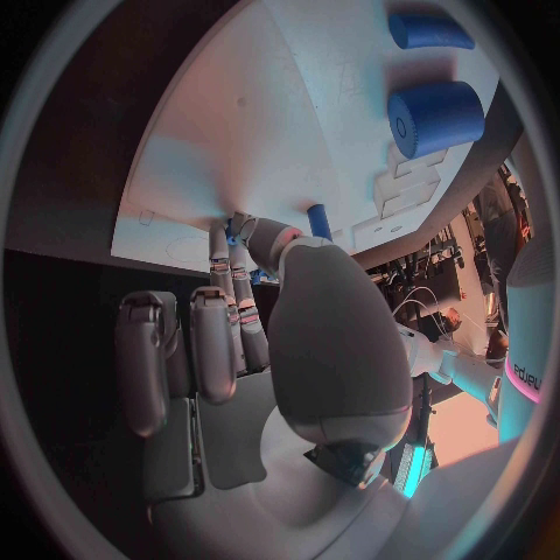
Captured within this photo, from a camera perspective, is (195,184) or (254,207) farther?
(254,207)

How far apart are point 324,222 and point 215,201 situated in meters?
0.089

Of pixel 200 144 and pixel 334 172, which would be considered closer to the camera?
pixel 200 144

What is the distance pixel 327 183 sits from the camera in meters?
0.119

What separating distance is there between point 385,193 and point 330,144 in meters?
0.076

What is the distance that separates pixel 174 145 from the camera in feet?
0.202

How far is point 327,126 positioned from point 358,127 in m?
0.023

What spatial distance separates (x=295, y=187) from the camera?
0.117m

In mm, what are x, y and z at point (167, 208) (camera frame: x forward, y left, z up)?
(97, 82, 42)

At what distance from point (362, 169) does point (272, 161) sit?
80mm

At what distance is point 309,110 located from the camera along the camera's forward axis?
6.5 cm

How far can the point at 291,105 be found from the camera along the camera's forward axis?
62mm

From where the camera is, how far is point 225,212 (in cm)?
12.1

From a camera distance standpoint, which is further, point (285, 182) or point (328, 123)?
point (285, 182)

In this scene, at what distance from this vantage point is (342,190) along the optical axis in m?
0.135

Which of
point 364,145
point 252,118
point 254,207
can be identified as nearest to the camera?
point 252,118

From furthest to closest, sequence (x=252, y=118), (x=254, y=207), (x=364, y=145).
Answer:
(x=254, y=207) → (x=364, y=145) → (x=252, y=118)

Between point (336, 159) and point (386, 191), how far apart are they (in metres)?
0.063

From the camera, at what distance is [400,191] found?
0.370 feet

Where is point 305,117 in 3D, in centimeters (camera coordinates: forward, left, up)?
(6.9, -1.5, 7.1)

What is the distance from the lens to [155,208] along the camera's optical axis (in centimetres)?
9.2

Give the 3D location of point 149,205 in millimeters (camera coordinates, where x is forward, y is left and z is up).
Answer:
(88, 93, 43)

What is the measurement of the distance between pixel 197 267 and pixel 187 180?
0.529ft
